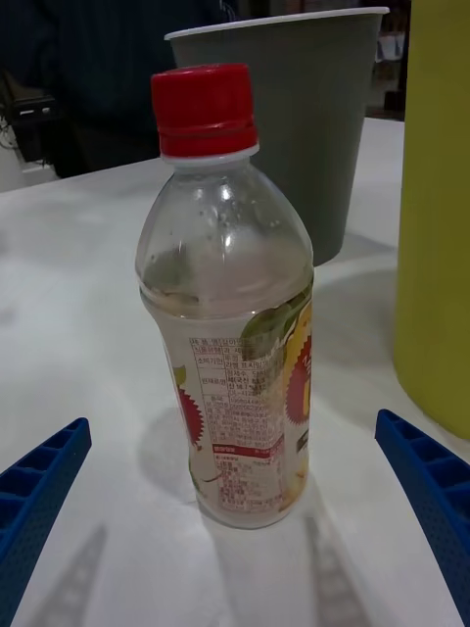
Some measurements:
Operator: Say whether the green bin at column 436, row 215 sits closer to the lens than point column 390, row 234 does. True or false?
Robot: True
